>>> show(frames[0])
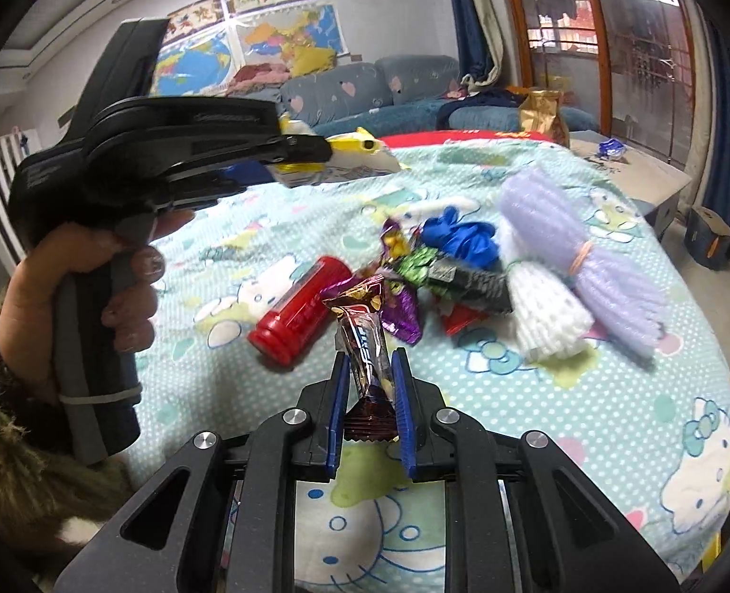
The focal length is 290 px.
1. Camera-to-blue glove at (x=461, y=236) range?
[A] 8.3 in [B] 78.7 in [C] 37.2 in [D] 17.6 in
[A] 8.3 in
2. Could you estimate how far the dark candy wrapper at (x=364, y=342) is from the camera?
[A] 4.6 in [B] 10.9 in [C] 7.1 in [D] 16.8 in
[A] 4.6 in
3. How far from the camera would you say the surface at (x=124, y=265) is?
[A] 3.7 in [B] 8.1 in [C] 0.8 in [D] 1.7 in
[A] 3.7 in
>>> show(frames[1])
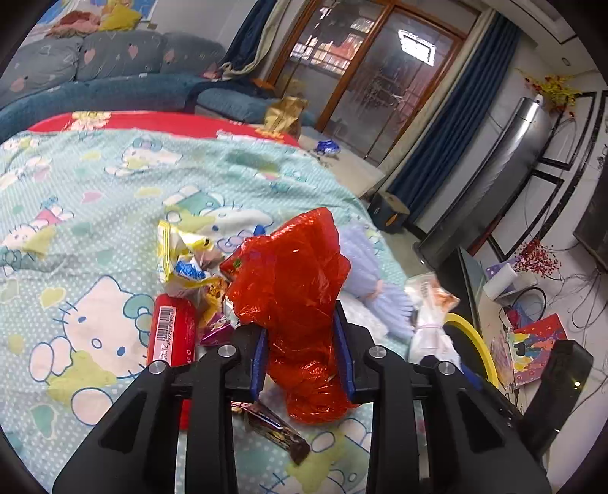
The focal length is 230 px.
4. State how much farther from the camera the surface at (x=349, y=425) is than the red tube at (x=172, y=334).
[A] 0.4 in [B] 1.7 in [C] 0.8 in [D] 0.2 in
[C] 0.8 in
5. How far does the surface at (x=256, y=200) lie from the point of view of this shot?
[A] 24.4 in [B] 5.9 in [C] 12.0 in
[C] 12.0 in
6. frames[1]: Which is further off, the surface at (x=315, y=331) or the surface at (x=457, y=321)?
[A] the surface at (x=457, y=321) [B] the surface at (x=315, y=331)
[A] the surface at (x=457, y=321)
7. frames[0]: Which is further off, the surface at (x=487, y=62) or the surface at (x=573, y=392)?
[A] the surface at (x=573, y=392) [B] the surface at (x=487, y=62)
[B] the surface at (x=487, y=62)
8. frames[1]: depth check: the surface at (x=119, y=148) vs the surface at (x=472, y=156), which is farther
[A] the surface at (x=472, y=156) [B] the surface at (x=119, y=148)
[A] the surface at (x=472, y=156)
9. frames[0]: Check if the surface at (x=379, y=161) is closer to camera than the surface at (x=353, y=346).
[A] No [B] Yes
[A] No
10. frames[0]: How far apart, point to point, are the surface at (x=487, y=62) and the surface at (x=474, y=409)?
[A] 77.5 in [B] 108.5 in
[B] 108.5 in
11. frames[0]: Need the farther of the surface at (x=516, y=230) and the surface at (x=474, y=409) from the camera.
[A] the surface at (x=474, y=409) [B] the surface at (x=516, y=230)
[B] the surface at (x=516, y=230)
